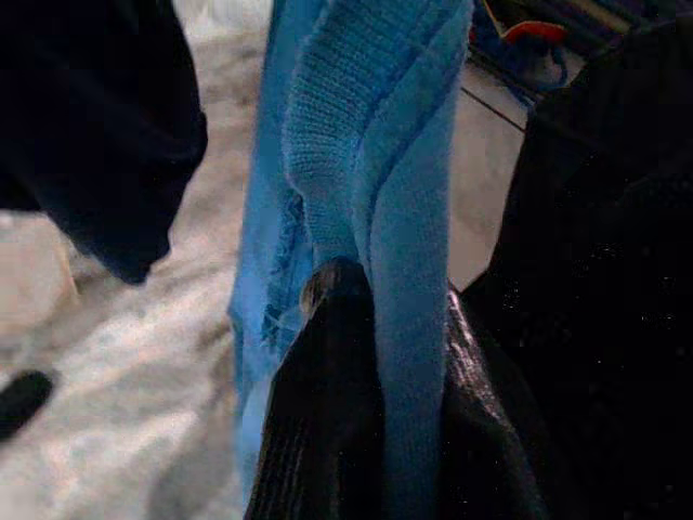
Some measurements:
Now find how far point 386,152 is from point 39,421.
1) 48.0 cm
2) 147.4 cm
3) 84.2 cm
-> 3
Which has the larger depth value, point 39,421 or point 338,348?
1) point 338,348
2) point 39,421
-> 2
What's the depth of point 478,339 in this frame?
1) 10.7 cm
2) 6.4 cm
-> 2
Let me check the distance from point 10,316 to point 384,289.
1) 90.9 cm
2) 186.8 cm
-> 1
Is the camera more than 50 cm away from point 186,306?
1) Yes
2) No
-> 1
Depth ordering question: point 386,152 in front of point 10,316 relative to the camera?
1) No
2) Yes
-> 2
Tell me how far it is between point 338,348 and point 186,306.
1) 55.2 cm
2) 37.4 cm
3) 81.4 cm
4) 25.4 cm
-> 3
